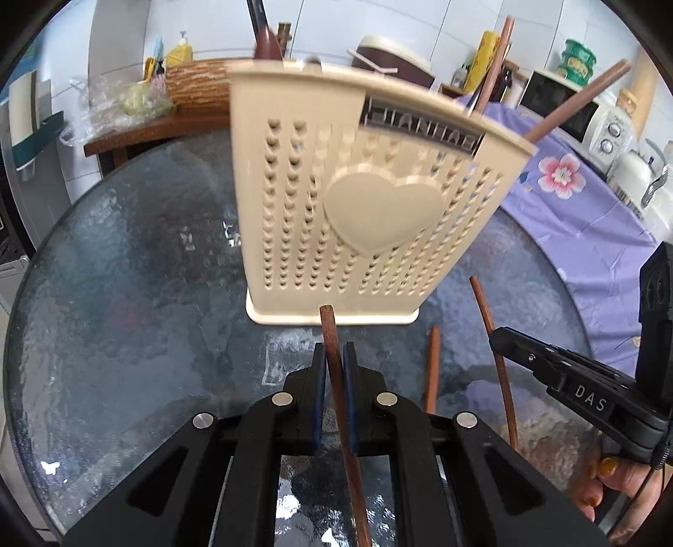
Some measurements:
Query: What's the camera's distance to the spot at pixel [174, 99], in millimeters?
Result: 440
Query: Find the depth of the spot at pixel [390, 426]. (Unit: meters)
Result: 0.068
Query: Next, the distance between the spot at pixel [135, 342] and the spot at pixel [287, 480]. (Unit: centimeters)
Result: 13.8
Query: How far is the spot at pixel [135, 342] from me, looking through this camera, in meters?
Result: 0.140
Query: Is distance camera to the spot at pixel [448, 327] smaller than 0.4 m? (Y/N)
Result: Y
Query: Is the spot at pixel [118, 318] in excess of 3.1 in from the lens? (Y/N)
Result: Y
